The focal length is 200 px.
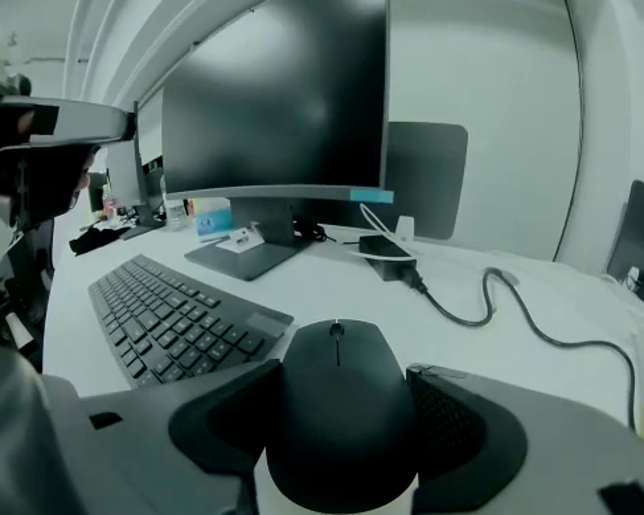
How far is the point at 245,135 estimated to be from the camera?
26.1 centimetres

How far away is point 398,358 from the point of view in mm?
153

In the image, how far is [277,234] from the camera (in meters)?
0.391

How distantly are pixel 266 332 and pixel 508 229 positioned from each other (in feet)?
1.594

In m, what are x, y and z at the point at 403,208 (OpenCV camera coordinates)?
(0.170, -0.104, 0.391)

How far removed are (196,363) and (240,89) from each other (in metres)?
0.345

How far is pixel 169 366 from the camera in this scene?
130 millimetres

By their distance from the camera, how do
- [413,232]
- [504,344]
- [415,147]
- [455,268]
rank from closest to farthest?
1. [504,344]
2. [455,268]
3. [415,147]
4. [413,232]

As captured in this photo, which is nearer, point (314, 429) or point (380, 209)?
point (314, 429)

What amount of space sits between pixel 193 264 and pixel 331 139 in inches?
12.77

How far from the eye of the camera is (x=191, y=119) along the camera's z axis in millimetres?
315

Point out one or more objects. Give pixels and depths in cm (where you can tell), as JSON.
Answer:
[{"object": "black mouse", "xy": [335, 405]}, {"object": "black keyboard", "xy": [179, 306], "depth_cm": 19.6}]

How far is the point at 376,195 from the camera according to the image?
0.655 feet

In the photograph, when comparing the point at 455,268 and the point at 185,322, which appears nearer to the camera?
the point at 185,322

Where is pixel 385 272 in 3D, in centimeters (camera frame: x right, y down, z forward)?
(8.8, 2.0, 26.7)

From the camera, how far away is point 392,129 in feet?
1.120

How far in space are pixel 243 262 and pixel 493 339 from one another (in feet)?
1.177

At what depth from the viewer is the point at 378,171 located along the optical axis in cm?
19.2
